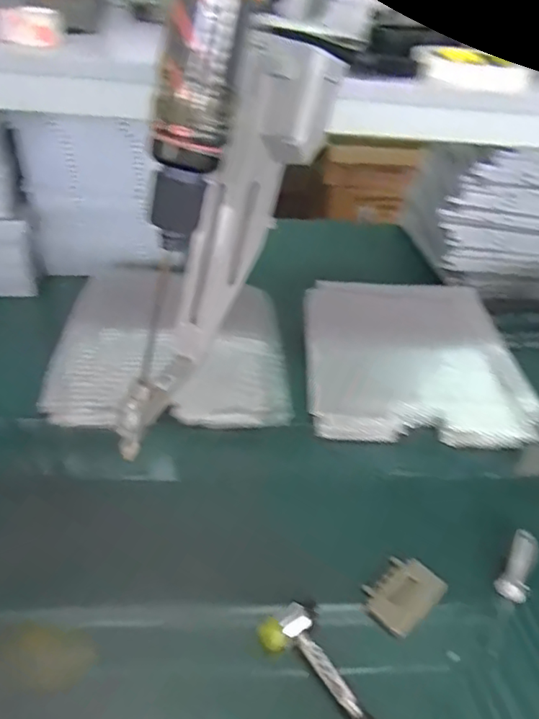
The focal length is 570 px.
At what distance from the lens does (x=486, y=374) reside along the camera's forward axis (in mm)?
814

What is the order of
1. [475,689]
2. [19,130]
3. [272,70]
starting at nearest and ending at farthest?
[272,70] < [19,130] < [475,689]

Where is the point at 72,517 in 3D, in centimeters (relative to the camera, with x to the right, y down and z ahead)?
(-40.0, 32.1, 115.5)

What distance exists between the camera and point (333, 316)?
0.922 metres

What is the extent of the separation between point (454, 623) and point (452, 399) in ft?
1.794

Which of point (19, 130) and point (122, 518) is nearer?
point (19, 130)

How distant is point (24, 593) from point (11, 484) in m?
0.222

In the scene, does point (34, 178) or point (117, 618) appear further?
point (117, 618)

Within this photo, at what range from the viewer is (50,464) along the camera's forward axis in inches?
44.18

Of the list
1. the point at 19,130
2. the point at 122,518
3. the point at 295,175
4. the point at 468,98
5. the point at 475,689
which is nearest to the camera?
the point at 468,98

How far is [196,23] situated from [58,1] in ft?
1.315

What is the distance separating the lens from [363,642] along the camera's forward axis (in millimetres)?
1163

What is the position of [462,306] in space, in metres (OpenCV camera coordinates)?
(0.320, -0.088, 0.942)

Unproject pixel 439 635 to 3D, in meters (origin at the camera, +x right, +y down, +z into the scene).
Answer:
(0.328, 0.530, 1.092)

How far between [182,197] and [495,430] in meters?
0.612

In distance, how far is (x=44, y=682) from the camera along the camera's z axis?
41.65 inches

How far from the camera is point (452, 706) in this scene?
3.395ft

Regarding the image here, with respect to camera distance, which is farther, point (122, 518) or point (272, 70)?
point (122, 518)

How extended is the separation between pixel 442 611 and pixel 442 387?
0.552 metres

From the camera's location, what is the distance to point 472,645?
3.431 feet

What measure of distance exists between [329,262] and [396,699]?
0.927 meters

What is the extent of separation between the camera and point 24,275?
3.158 feet

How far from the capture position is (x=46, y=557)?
3.750 feet
